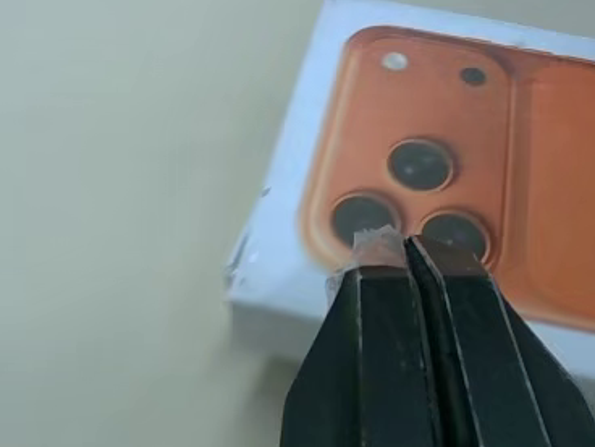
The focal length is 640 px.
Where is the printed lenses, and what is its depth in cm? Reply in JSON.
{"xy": [421, 187], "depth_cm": 13.9}
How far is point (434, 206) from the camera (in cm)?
13.5
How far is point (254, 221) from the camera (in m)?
0.135
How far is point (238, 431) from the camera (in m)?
0.149
